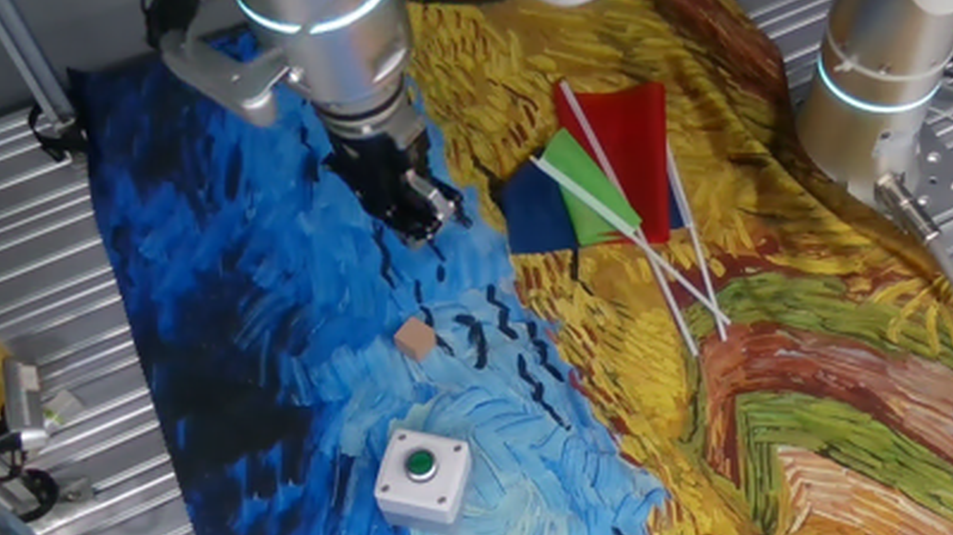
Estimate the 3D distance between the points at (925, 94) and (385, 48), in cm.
59.4
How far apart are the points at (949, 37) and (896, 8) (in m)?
0.07
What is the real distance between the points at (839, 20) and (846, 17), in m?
0.01
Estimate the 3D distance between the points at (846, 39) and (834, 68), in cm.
4.2
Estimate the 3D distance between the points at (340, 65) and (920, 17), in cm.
54.3
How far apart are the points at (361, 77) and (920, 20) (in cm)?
52.9
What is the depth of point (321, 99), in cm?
72.5
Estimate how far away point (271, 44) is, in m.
0.69
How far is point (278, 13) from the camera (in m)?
0.65
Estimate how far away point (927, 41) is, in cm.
100.6
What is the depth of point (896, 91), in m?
1.06
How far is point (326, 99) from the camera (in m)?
0.72
